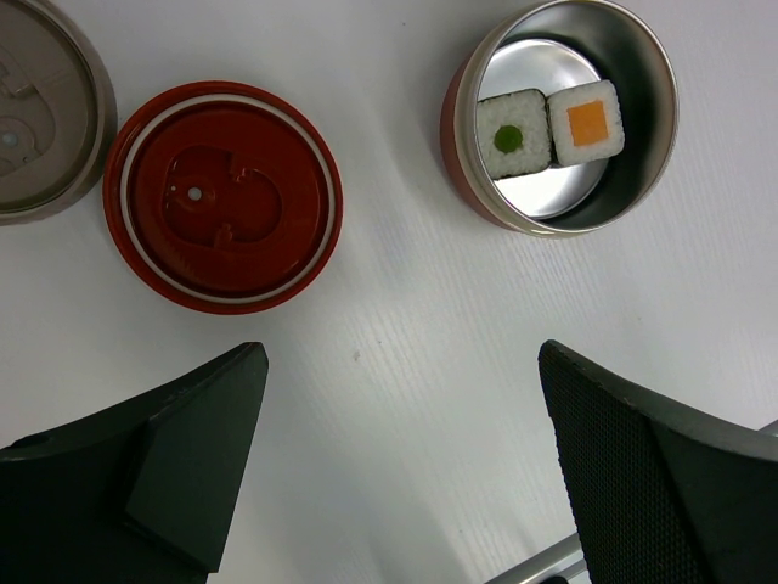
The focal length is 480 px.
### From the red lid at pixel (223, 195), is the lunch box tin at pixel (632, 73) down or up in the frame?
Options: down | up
up

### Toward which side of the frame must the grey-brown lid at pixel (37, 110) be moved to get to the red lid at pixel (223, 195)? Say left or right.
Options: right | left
right

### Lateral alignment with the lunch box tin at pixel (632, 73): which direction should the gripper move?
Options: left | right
right

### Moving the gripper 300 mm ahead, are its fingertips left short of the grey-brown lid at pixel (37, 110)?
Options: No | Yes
No

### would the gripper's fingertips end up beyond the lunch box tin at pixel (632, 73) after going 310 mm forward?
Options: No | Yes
Yes

